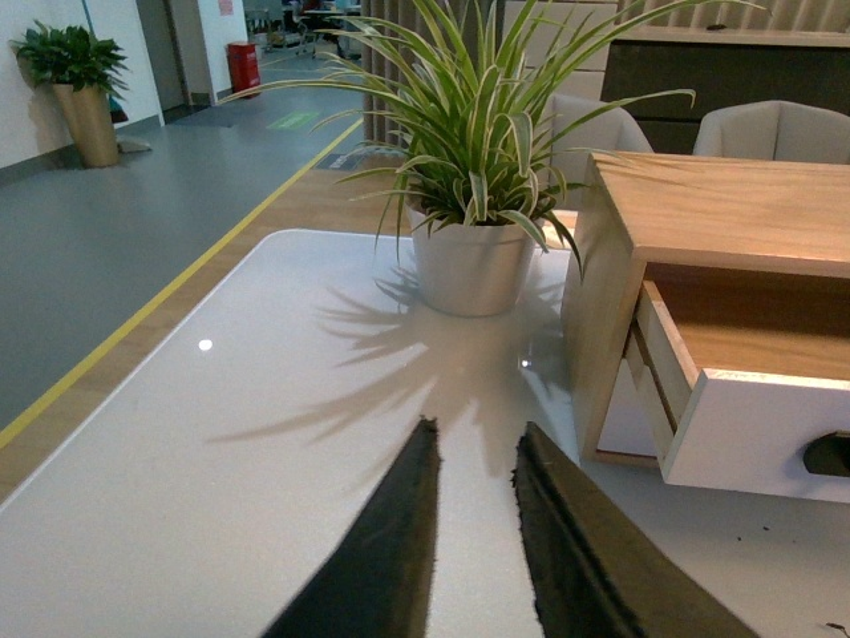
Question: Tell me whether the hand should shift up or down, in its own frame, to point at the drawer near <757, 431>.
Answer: down

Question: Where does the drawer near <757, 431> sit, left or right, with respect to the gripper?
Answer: right

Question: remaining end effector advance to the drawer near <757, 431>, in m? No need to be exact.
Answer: 0.13 m

